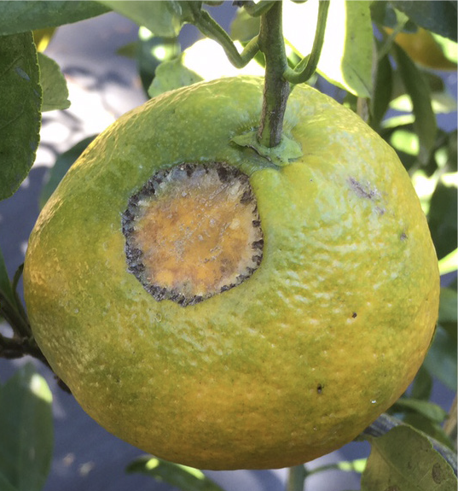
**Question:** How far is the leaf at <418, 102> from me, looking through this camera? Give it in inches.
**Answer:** 11.6 inches

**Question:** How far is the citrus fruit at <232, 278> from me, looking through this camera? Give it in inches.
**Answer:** 6.7 inches

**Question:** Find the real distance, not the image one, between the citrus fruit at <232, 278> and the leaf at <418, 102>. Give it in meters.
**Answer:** 0.147 meters

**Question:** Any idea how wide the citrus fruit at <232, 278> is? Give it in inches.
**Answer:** 2.9 inches

